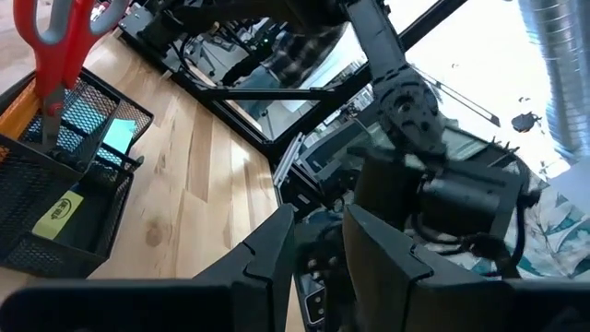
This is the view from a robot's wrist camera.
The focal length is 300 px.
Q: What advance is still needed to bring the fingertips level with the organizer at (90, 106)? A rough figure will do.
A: That'd be 15 cm.
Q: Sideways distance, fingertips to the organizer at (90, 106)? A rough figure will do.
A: 18 cm left, more or less.
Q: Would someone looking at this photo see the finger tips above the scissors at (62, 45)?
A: No.
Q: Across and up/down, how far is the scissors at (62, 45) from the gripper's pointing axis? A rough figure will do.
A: The gripper should go 16 cm left and 6 cm up.
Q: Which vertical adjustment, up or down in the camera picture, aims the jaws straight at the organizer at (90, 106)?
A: In the picture, up.
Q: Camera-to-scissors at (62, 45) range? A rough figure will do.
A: Looks like 19 cm.
